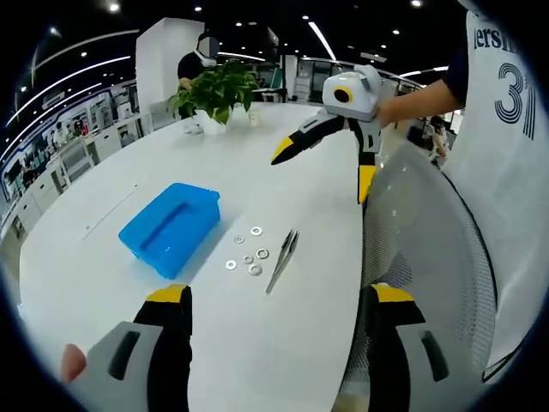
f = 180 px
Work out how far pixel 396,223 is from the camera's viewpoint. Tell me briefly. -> The depth of pixel 396,223 is 11.5 inches.
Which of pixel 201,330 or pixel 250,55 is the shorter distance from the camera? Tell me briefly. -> In the depth comparison of pixel 201,330 and pixel 250,55, the closer one is pixel 201,330.
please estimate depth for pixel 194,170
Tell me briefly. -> Pixel 194,170 lies at roughly 18.8 inches from the camera.
